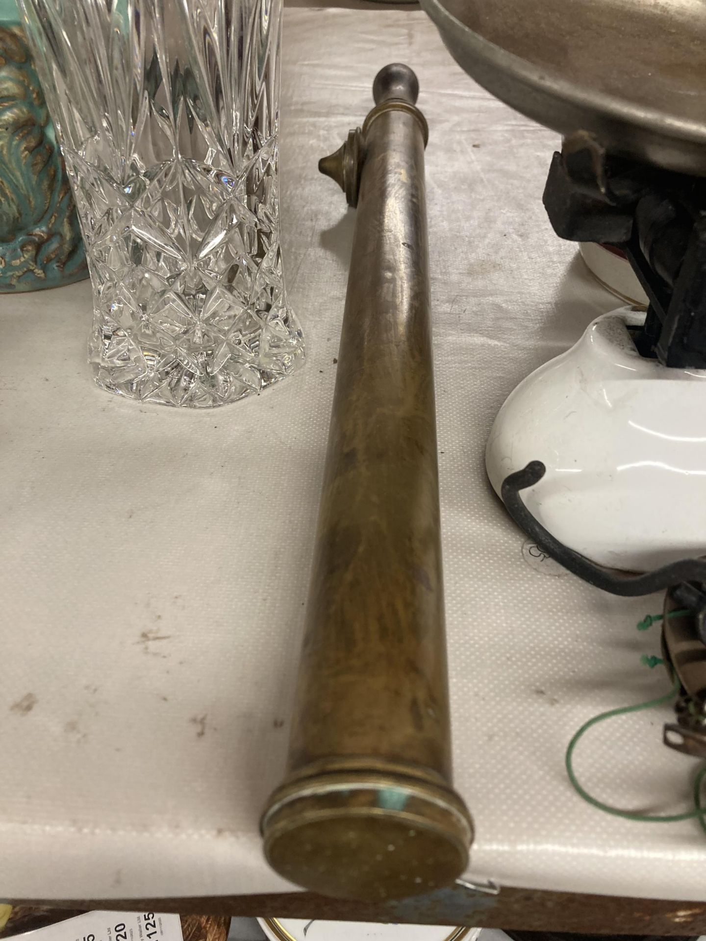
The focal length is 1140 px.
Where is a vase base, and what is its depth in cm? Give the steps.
Pixel: (197, 383)
Edges: (99, 387), (302, 364)
Size in pixels = sqrt((302 - 99)^2 + (387 - 364)^2) = 204 px
Actual size ≈ 10.5 cm
Distance = focal length * actual size / size in pixels = 1140 * 10.5 / 204 = 58.7 cm
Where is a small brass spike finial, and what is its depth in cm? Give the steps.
Pixel: (345, 165)
Edges: (348, 204), (349, 131)
Size in pixels = sqrt((349 - 348)^2 + (204 - 131)^2) = 73 px
Actual size ≈ 4.7 cm
Distance = focal length * actual size / size in pixels = 1140 * 4.7 / 73 = 73.4 cm
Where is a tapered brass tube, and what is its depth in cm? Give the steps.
Pixel: (376, 562)
Edges: (365, 895), (392, 65)
Size in pixels = sqrt((392 - 365)^2 + (895 - 65)^2) = 830 px
Actual size ≈ 30.0 cm
Distance = focal length * actual size / size in pixels = 1140 * 30.0 / 830 = 41.2 cm
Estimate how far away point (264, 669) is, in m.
0.464
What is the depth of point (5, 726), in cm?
44.5
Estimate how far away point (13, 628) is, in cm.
47.7
